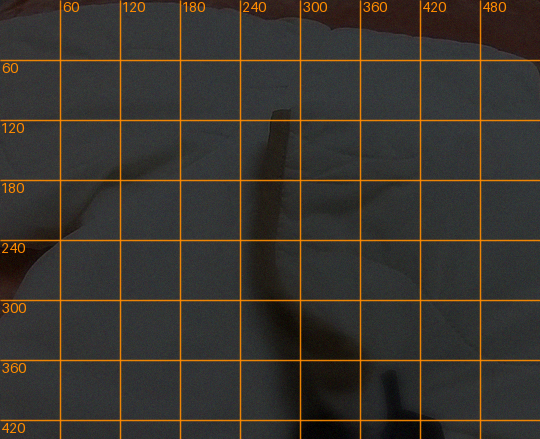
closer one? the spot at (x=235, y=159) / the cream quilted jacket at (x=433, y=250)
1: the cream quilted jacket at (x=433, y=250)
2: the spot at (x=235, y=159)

1

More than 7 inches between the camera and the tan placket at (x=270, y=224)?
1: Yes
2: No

2

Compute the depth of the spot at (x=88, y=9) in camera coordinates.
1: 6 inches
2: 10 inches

2

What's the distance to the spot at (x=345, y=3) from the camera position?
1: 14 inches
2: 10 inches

1

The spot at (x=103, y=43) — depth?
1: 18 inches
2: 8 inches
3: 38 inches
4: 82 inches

2

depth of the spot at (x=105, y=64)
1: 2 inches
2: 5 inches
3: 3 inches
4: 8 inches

4

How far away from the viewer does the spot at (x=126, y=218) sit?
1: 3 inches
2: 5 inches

2

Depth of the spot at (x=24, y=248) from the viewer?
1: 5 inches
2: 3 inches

1

